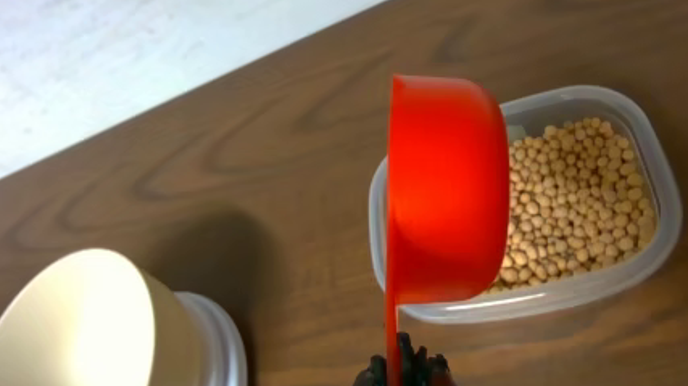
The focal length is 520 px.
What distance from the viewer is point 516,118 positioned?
0.295 metres

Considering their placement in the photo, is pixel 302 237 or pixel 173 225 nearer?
pixel 302 237

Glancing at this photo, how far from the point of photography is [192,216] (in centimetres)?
49.1

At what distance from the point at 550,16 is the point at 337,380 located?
1.032 feet

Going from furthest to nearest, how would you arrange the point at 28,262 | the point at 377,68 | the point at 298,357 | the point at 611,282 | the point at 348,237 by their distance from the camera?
the point at 28,262, the point at 377,68, the point at 348,237, the point at 298,357, the point at 611,282

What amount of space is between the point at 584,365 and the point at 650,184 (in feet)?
0.363

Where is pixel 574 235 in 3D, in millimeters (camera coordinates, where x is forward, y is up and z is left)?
(269, -23, -123)

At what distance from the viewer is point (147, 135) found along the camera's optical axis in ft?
1.895

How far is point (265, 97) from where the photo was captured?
1.685ft

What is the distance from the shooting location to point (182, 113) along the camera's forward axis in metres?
0.565

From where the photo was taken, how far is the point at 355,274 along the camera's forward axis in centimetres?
38.1

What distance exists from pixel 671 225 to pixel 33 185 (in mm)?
662

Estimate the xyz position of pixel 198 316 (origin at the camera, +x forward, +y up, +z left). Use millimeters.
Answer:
(383, -89, 104)

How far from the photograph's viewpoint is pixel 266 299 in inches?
16.09

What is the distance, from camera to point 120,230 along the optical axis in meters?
0.531

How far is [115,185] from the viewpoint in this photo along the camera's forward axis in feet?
1.859

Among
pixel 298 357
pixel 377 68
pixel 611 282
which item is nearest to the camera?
pixel 611 282

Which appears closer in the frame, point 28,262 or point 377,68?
point 377,68

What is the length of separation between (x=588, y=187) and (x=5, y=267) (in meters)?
0.605

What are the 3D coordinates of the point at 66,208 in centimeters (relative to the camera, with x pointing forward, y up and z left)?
(59.1, -1.7, 29.9)

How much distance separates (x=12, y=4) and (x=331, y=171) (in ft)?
1.002

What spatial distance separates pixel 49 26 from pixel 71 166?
183mm

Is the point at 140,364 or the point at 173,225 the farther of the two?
the point at 173,225
